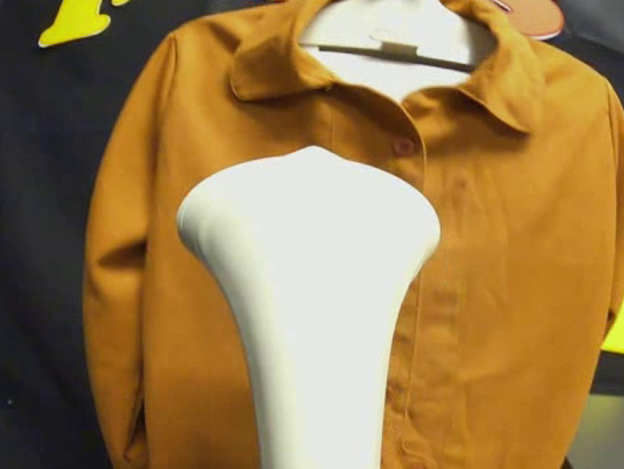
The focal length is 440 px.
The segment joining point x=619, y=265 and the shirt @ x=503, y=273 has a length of 10.9 centimeters.
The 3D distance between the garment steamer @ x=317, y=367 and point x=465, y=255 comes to 22.5 centimeters.
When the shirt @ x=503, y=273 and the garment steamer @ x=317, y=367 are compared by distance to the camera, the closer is the garment steamer.
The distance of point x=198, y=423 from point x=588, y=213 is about 36.5 centimeters.
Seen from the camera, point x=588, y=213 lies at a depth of 29.5 centimeters.
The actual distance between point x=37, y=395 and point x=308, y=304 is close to 96.0 centimeters.
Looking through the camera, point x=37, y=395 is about 76.5 centimeters away.
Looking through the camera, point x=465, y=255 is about 30.3 centimeters away.
